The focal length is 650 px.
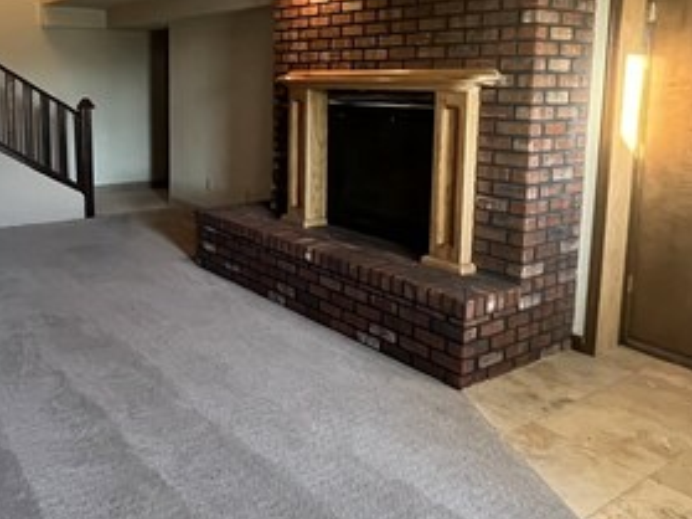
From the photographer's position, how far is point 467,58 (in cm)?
354

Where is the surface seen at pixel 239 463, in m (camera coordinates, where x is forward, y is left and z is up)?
(2.56, 0.43, -0.74)

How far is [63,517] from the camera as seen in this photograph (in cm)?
215

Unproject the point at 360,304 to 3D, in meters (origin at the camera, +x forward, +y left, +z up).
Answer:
(3.70, -0.05, -0.21)

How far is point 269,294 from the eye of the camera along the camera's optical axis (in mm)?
4305

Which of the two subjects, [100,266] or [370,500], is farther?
[100,266]

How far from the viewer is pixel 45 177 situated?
238 inches

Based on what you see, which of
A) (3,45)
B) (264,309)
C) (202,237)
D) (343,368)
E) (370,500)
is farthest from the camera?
(3,45)

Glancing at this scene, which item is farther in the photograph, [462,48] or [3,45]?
[3,45]

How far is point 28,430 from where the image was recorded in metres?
2.61

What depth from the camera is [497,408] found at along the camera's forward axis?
3190 mm

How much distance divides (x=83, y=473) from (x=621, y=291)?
2.97 meters

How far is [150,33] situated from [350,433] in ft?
22.9

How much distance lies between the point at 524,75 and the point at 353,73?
1068 millimetres

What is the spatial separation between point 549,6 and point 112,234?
4.17 meters

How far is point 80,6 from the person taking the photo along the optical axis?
689 cm

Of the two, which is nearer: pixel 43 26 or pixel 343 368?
pixel 343 368

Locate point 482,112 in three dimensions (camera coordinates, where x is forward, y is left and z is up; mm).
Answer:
(3554, -698, 805)

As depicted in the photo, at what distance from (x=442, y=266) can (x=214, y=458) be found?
1666 millimetres

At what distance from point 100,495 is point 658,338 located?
3.00 meters

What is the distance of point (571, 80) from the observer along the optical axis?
352cm

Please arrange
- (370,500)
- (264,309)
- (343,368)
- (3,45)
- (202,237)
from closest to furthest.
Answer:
1. (370,500)
2. (343,368)
3. (264,309)
4. (202,237)
5. (3,45)

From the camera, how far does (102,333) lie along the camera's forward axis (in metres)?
3.60
